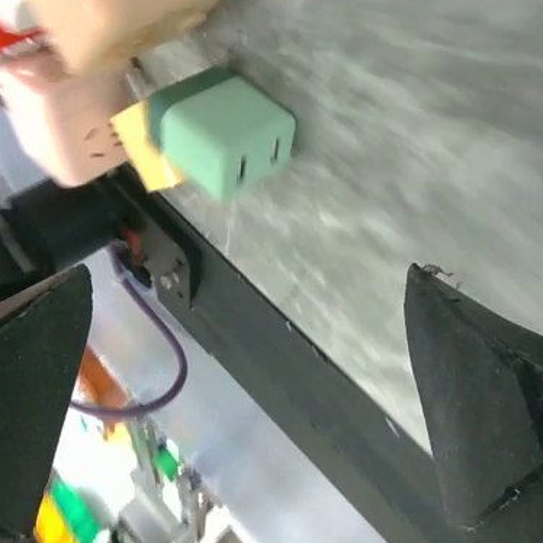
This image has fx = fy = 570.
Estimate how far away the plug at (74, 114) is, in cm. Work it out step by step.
Physical size ≈ 6.6 cm
Edge pixels: (53, 51), (95, 177)
Size in the image = √((95 - 53)² + (177 - 51)²) = 133 px
Distance = focal length × physical size / size in the image = 570 × 6.6 / 133 = 28.3 cm
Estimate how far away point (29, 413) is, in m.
0.112
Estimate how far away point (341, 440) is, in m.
0.332
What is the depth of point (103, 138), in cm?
29.7
